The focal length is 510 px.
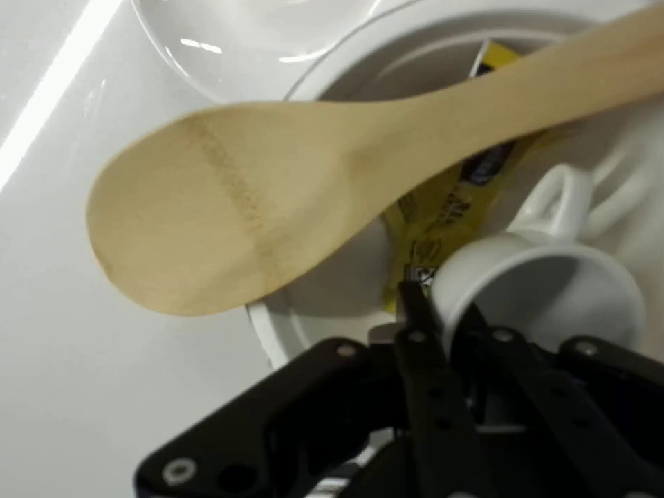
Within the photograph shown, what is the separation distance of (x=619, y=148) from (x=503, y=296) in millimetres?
67

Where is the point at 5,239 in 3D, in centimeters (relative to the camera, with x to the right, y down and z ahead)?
(-17.2, -0.5, 27.2)

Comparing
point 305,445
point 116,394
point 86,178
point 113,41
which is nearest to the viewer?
point 305,445

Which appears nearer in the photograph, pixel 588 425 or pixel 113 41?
pixel 588 425

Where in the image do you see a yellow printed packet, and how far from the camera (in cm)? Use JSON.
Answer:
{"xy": [443, 207], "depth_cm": 18.8}

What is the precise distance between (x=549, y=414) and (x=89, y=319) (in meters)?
0.25

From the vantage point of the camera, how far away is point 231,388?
0.27 metres

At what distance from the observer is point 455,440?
83 mm

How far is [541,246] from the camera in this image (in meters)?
0.15

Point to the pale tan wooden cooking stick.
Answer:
(311, 187)

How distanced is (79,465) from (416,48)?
0.32 m

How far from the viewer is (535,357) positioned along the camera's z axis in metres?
0.12

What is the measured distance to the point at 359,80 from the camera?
170 millimetres

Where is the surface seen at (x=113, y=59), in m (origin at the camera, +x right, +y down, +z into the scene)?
(-0.092, -0.080, 0.216)

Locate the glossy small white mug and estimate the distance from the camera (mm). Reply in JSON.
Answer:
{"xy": [539, 290], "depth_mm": 173}

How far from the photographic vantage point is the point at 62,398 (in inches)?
12.08

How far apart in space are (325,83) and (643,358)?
12.1 centimetres

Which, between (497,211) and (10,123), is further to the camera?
(10,123)

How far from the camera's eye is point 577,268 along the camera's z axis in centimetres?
15.8

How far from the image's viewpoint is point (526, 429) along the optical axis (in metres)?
0.10
